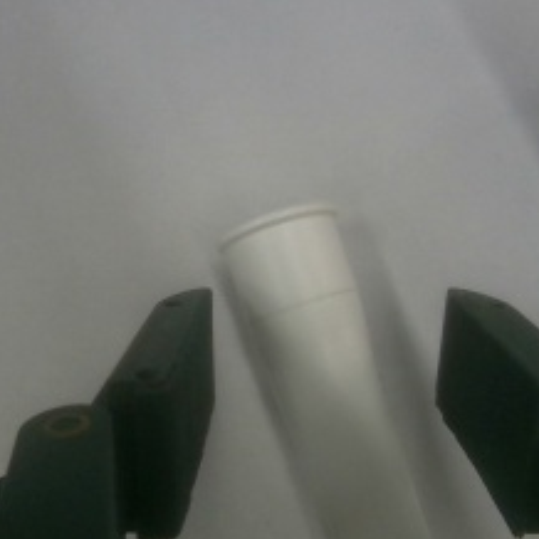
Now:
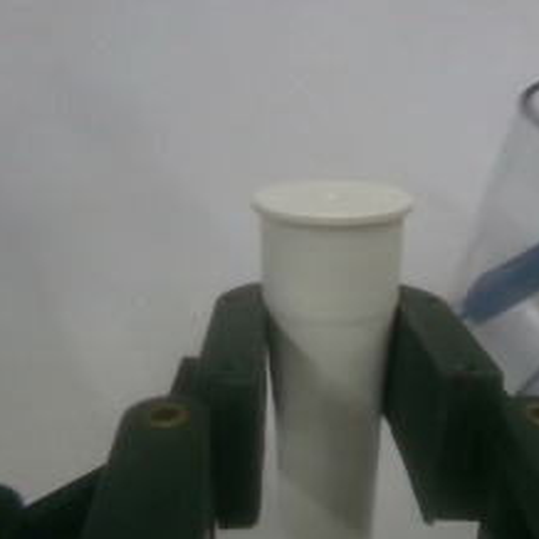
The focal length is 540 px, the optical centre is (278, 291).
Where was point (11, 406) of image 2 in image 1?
out of view
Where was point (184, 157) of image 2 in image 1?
out of view
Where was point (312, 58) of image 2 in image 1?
out of view
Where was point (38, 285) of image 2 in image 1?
out of view
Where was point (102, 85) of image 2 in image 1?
out of view
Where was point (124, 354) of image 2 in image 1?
[138, 70]
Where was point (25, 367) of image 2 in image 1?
out of view
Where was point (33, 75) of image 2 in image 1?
out of view
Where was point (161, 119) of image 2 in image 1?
out of view
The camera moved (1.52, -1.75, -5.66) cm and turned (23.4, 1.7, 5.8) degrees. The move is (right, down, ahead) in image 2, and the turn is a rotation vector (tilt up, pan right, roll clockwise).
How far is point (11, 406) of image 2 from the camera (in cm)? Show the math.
Match in image 1: out of view, so can't triangulate
Estimated depth ≈ 19.3 cm
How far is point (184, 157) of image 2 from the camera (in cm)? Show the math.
Match in image 1: out of view, so can't triangulate
Estimated depth ≈ 25.1 cm
